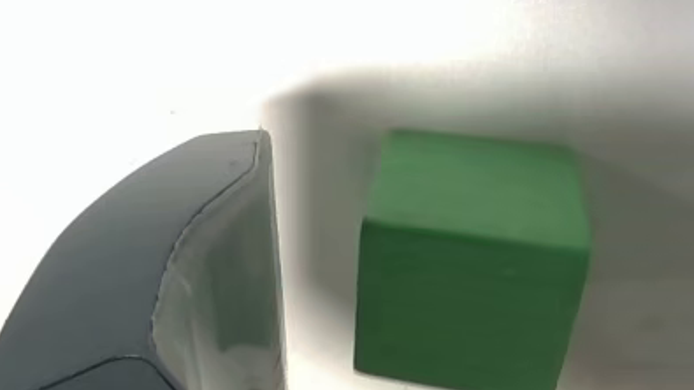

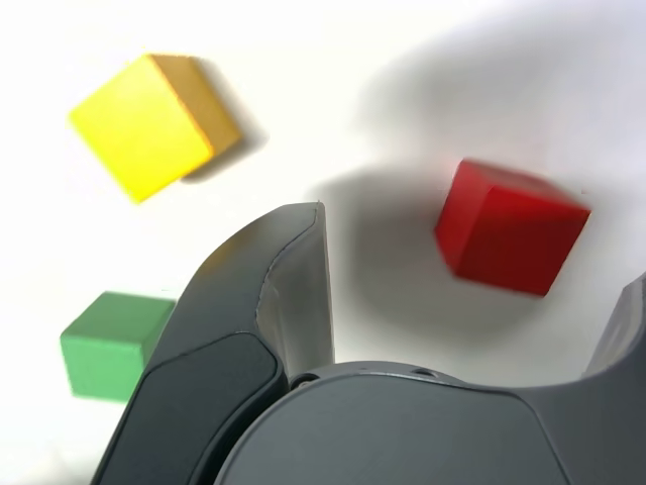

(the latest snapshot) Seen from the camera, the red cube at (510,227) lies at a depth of 14.6cm.
